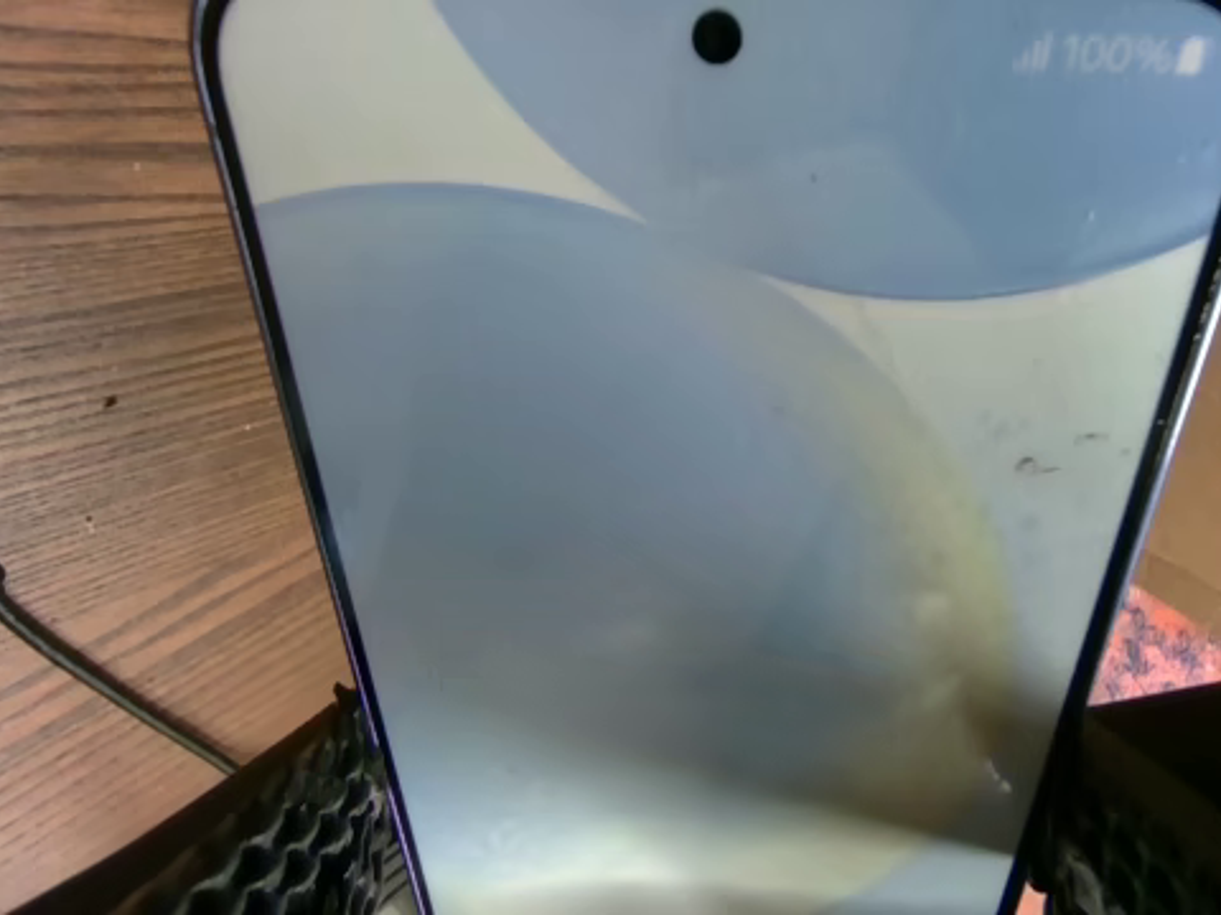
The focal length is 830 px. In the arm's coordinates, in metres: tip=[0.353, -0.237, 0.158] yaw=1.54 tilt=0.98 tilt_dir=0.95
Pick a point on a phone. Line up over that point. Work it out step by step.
Phone: at (741, 275)
Going straight down, the gripper lands at: (721, 751)
Offset right in the picture ~ 0.017 m
Offset up in the picture ~ 0.053 m
Picture right, in the arm's axes = (cos(yaw), sin(yaw)) = (cos(1.54), sin(1.54)) = (0.031, 1.000)
Picture up, in the arm's axes = (-sin(yaw), cos(yaw)) = (-1.000, 0.031)
Move = offset right * picture right + offset up * picture up = 0.017 * (0.031, 1.000) + 0.053 * (-1.000, 0.031) = (-0.052, 0.019) m
New position = tip + move = (0.353, -0.237) + (-0.052, 0.019) = (0.301, -0.218) m
Distance to move = sqrt((-0.052)**2 + 0.019**2) = 0.055 m
Lined up to begin with (within 0.02 m)? 0.055 >= 0.02, so no
